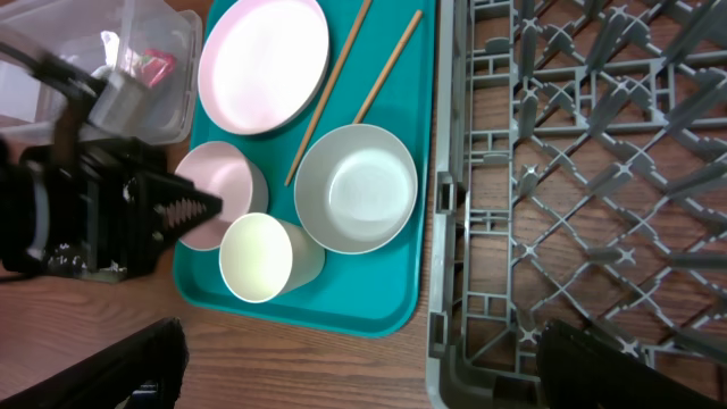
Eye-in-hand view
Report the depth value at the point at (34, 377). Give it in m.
0.540

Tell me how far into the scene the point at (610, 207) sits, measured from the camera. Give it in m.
0.295

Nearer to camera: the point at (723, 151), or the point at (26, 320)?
point at (723, 151)

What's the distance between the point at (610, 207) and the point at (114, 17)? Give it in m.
0.635

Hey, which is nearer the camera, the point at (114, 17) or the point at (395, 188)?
point at (395, 188)

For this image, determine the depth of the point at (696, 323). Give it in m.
0.261

